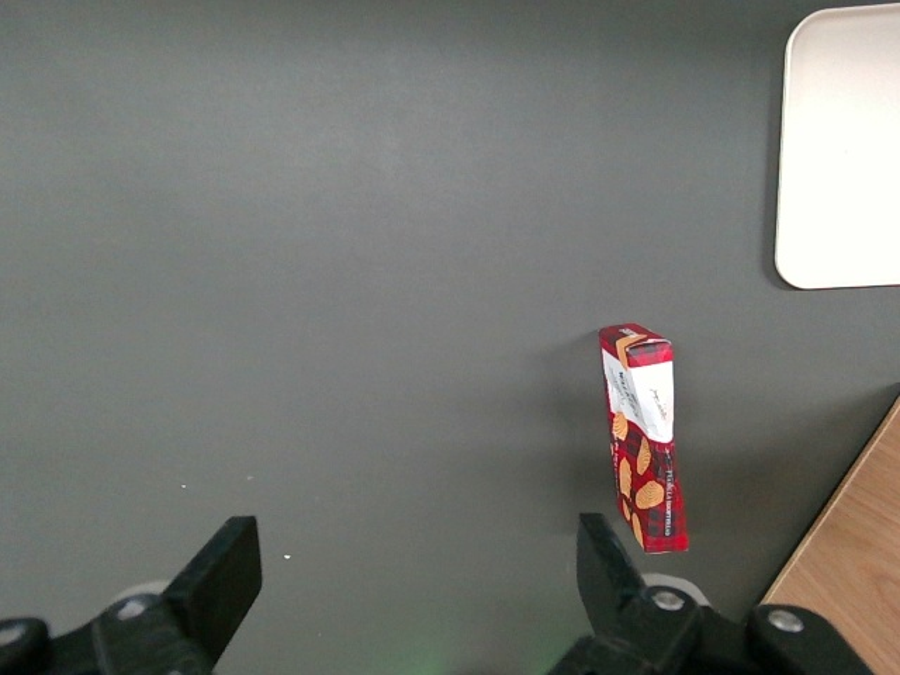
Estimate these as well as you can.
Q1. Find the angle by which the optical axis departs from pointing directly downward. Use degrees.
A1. 10

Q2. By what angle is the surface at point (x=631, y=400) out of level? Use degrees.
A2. 83

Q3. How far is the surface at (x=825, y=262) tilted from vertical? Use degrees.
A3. 89

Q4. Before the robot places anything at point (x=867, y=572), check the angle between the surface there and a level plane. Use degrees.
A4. 87

